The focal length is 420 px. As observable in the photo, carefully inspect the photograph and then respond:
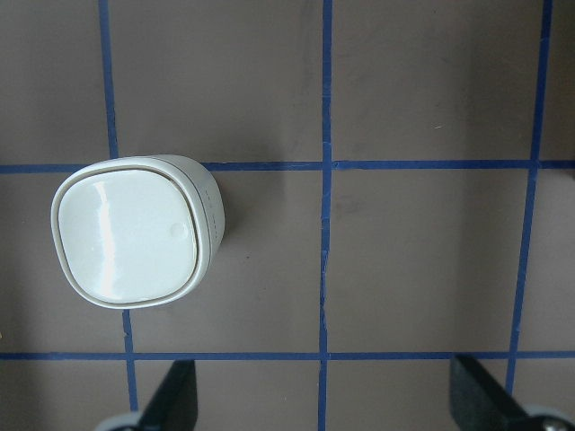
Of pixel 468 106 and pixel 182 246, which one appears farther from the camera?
pixel 468 106

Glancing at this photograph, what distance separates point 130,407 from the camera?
537 millimetres

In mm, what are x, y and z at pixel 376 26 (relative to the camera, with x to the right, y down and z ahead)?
(90, -200, 445)

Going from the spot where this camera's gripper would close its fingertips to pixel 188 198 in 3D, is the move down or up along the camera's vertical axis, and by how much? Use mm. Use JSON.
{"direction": "up", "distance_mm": 72}

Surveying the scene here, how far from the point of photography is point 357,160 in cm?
47.3

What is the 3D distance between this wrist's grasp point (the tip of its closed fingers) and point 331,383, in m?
0.40

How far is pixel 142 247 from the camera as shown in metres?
0.35

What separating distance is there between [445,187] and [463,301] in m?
0.14

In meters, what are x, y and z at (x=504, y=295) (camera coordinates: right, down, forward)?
(0.257, 0.101, 0.504)

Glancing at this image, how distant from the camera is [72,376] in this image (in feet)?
1.73

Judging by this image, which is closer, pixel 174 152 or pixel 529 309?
pixel 174 152

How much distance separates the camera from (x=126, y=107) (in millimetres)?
462

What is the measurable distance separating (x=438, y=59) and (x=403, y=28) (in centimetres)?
5.1

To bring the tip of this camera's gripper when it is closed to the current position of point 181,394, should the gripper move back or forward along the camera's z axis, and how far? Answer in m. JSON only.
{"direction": "back", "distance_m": 0.034}

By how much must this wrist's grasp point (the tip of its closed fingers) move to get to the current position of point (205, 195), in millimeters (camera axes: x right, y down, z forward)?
(-93, -76, 228)

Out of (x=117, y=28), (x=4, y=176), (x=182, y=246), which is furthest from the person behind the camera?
(x=4, y=176)

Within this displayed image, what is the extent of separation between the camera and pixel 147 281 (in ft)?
1.17

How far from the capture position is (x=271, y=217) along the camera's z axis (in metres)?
0.49

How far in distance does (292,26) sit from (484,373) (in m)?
0.41

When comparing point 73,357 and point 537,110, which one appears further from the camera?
point 73,357

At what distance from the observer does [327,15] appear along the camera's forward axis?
0.44 meters

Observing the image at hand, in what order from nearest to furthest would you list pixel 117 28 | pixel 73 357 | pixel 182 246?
pixel 182 246 < pixel 117 28 < pixel 73 357

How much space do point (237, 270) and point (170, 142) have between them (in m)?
0.17

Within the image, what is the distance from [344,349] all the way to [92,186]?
0.35 meters

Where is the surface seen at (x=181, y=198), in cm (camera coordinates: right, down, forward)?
(-9.3, -1.2, 34.5)

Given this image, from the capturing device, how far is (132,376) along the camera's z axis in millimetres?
528

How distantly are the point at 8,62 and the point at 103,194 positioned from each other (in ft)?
0.80
